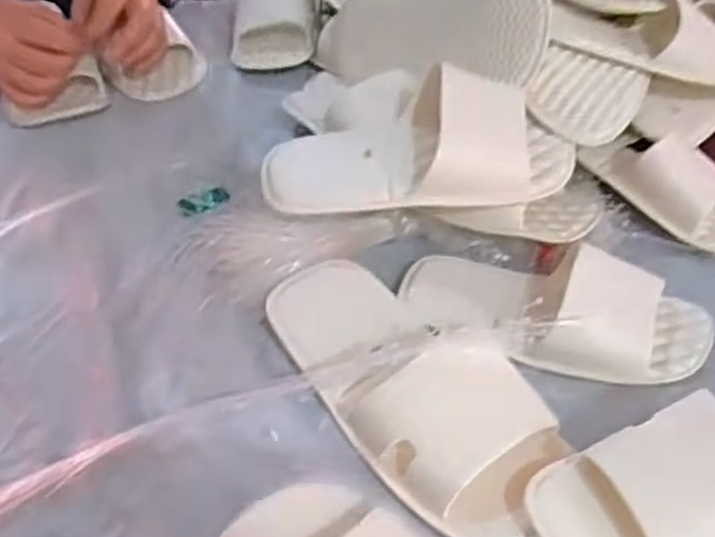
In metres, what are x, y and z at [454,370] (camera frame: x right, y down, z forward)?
(0.066, 0.069, 0.486)

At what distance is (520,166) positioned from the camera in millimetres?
595

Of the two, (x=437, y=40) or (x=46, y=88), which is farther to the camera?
(x=46, y=88)

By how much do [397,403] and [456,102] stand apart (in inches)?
9.44

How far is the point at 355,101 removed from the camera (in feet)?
2.292

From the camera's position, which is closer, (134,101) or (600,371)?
(600,371)

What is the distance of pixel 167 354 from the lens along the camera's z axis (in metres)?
0.575

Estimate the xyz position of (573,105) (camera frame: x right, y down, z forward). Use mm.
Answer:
(184, -131, 641)

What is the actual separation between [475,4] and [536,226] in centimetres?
19.4

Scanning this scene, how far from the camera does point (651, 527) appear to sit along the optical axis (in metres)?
0.405

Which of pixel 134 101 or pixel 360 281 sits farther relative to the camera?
pixel 134 101

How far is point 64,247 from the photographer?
67.6cm

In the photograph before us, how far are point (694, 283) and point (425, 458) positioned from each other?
30.9 centimetres

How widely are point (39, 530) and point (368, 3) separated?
53.8 cm

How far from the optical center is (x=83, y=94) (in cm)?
82.3

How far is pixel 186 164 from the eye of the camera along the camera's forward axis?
29.37 inches

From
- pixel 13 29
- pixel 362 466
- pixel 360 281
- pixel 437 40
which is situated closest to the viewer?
pixel 362 466

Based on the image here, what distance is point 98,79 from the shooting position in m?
0.831

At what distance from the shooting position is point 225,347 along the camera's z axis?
580 mm

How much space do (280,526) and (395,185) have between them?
32.3 centimetres

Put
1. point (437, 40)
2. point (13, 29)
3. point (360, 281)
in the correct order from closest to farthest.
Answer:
point (360, 281) < point (437, 40) < point (13, 29)

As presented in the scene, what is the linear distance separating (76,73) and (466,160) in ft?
1.452

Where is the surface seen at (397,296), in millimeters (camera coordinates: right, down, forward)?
(34, 25, 591)
